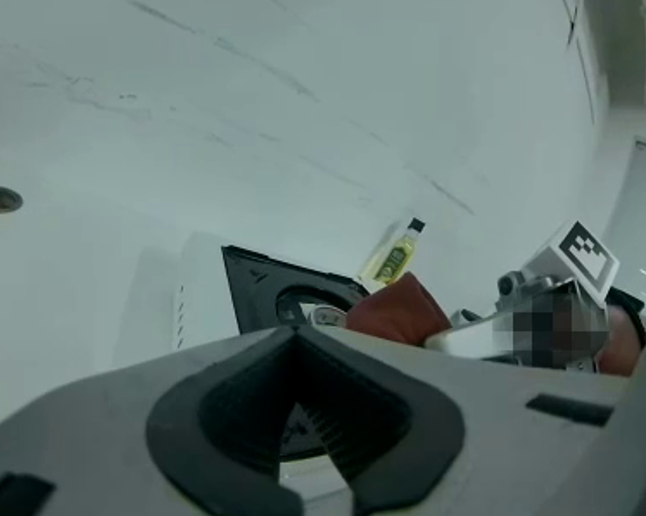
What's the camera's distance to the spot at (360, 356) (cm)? From where the picture was taken, the spot at (360, 356) is about 9.2cm away.
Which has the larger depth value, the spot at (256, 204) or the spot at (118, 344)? Seen from the camera, of the spot at (256, 204) and the spot at (118, 344) the further one is the spot at (256, 204).
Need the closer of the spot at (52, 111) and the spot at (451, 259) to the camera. Of the spot at (52, 111) and the spot at (451, 259), the shallower in depth is the spot at (52, 111).
